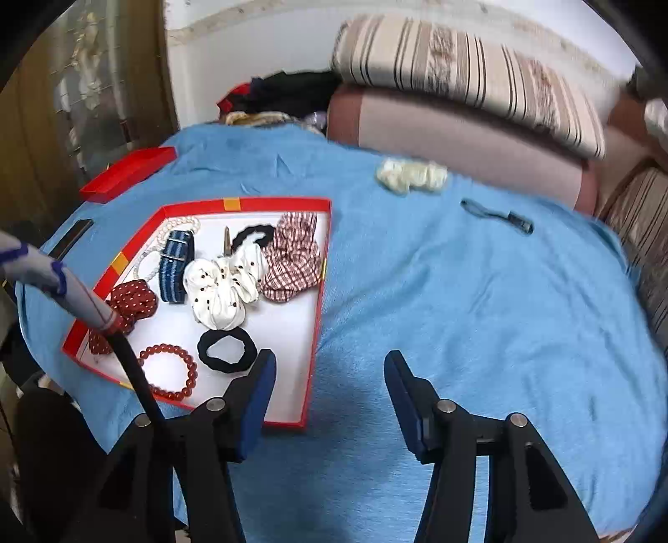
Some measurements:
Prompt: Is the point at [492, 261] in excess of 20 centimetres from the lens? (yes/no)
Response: yes

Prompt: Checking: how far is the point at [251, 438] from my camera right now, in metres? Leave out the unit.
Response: 0.072

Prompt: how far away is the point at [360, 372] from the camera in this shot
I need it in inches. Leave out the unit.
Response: 7.8

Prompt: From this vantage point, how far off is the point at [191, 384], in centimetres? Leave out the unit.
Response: 17.7

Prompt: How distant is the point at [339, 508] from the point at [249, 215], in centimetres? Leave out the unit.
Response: 34.3

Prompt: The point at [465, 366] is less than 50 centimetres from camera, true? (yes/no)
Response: yes

